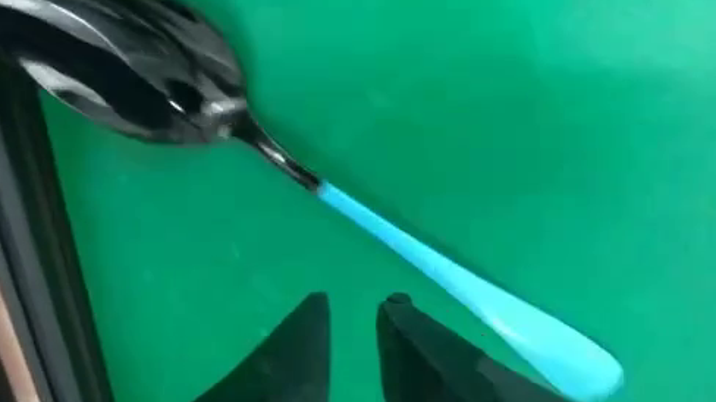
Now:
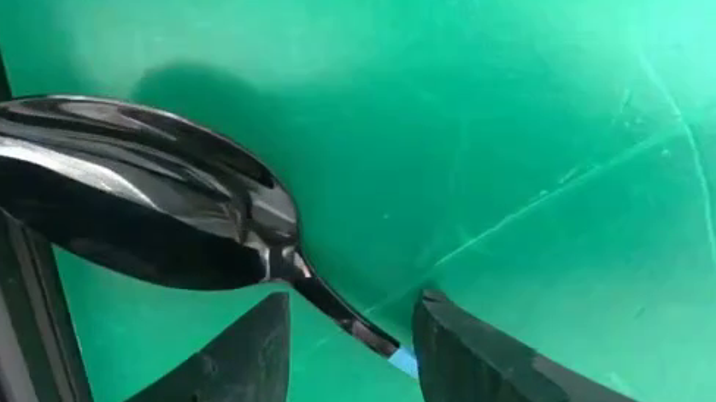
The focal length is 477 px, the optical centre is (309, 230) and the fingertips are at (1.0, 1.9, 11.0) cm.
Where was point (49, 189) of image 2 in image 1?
[39, 36]
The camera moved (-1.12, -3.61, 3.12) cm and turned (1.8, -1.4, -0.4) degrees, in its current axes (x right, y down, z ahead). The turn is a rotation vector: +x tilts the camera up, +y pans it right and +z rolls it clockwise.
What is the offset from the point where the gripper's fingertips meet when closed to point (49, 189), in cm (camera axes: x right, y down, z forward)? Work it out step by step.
Same point in image 1: (39, 36)
Lens distortion: small
With the camera's turn undone = (39, 36) rotated by (-1.8, 1.4, 0.4) degrees = (59, 54)
Parallax in y = 54 - 189 = -135 px
Pixels from centre = 54 - 230 = -176 px
Depth = (focal length × move down - pixels from centre × move ahead) / parallax = (477 × (-3.61) - (-176) × 3.12) / (-135) = (-1721.97 - (-549.12)) / (-135) = -1172.85 / (-135) = 8.7 cm
Right of the camera = (x - centre x) × depth / focal length = (49 - 309) × 8.7 / 477 = -4.7 cm
Down from the camera = (y - centre y) × depth / focal length = (189 - 230) × 8.7 / 477 = -0.7 cm
Offset = (right, down, depth) - fingertips = (-4.7, -0.7, 8.7) - (1.0, 1.9, 11.0) = (-5.7, -2.6, -2.3) cm
Between the fingers? no
